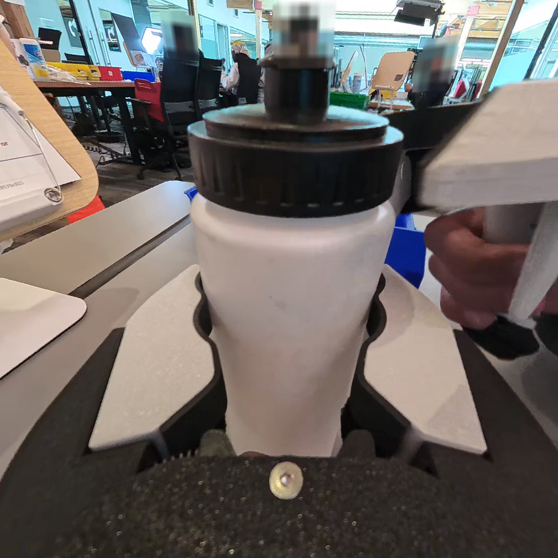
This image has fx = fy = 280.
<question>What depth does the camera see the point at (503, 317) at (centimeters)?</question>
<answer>The distance from the camera to the point at (503, 317) is 14.1 cm.</answer>
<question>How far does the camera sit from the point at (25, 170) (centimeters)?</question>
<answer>In this image, the depth of the point at (25, 170) is roughly 23.8 cm.</answer>
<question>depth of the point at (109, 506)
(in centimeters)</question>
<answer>From where the picture was taken, the point at (109, 506) is about 4.6 cm away.</answer>
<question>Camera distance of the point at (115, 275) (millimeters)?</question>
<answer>The distance between the lens and the point at (115, 275) is 374 mm.</answer>
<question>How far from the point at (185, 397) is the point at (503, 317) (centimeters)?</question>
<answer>A string stretched from the point at (503, 317) to the point at (185, 397) would measure 16.0 cm.</answer>
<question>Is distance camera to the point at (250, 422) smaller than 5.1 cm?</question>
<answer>no</answer>
